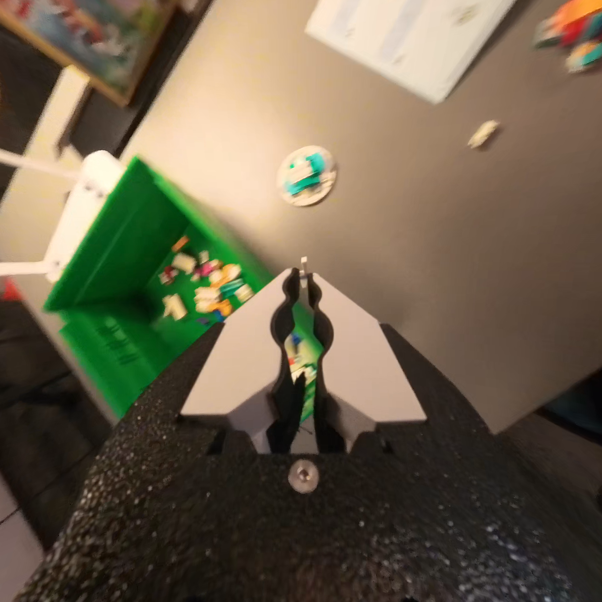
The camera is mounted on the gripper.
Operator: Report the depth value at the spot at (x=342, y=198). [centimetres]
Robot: 28.4 centimetres
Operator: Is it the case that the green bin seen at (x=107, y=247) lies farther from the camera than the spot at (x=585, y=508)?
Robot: no
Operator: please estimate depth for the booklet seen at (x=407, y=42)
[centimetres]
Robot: 24.9 centimetres
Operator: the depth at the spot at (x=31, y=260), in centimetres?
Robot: 44.6 centimetres
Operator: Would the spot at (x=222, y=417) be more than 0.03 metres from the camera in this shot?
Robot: yes
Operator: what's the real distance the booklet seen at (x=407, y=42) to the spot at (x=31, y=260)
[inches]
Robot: 25.2 inches
